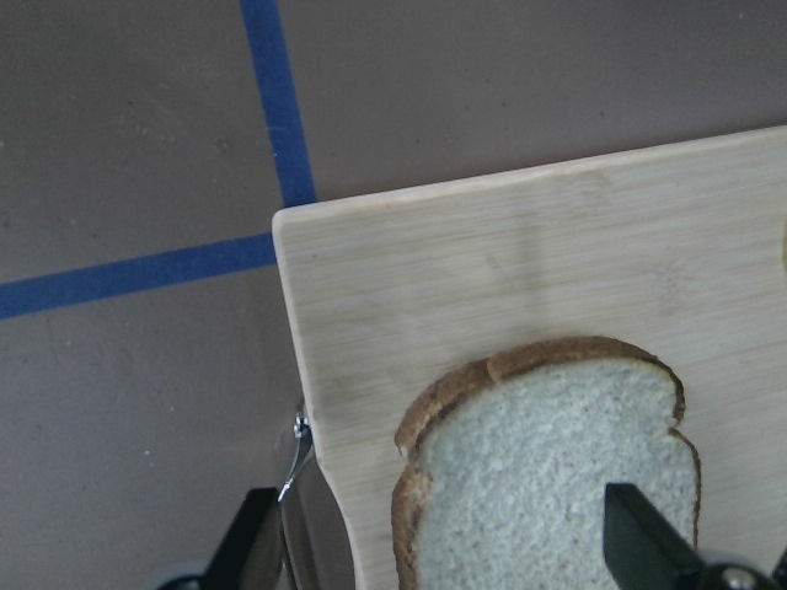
jaw alignment to the bread: Right: 2.4 cm; up: 1.1 cm.
the bread approach depth from the jaw tips: 1.7 cm.
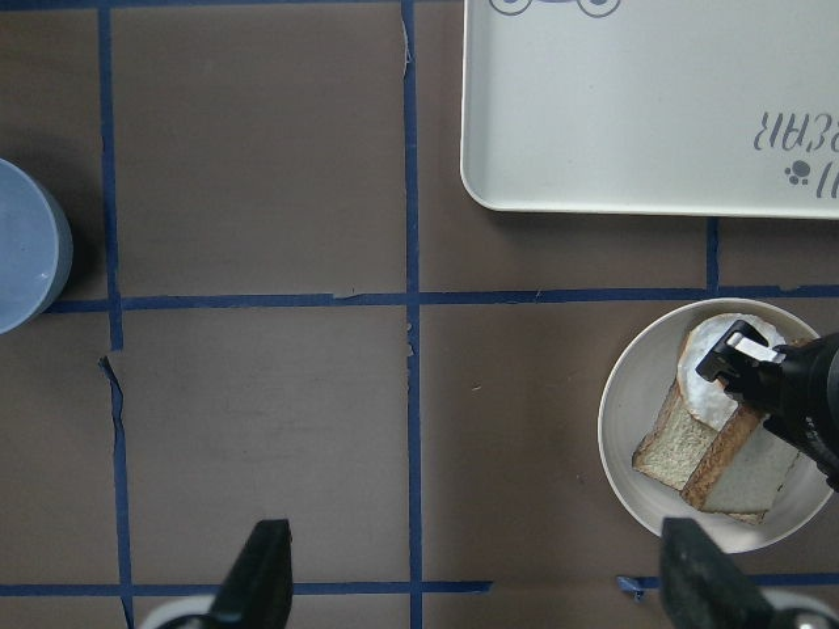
the plate at (643, 376) approach depth from the jaw tips: 32.6 cm.
